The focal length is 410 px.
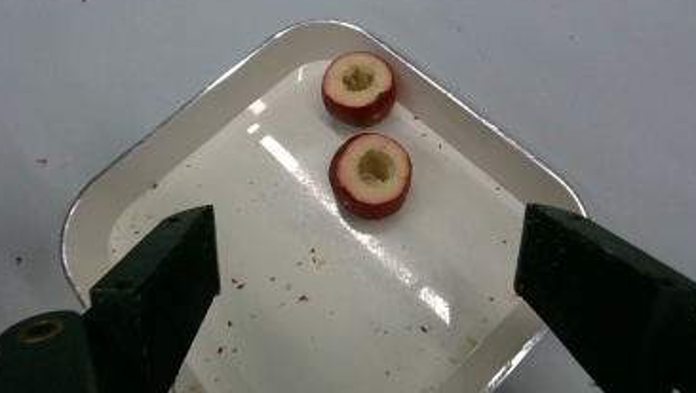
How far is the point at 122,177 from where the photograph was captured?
0.543 feet

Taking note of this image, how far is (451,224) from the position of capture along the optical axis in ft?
0.51

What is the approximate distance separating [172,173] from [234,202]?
1.32 inches

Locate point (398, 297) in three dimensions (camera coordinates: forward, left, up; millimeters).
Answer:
(147, -18, -36)

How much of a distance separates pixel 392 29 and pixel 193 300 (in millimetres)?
160

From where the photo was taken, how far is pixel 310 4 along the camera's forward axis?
20.6 cm

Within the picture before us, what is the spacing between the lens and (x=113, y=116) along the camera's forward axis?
0.19 meters

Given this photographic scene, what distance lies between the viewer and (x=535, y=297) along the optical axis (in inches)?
3.67

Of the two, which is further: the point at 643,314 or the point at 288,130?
the point at 288,130

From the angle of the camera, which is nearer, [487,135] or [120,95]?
[487,135]

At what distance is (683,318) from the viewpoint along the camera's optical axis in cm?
6.5

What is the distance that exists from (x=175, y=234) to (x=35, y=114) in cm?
17.6

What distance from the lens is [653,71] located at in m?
0.17

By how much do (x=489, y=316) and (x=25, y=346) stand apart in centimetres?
12.9

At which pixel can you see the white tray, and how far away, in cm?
(94, 207), 16.2 cm

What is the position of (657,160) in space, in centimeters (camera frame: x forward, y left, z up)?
(16.1, -11.7, 1.4)

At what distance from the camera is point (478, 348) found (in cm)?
13.9

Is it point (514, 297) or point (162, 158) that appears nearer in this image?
point (514, 297)
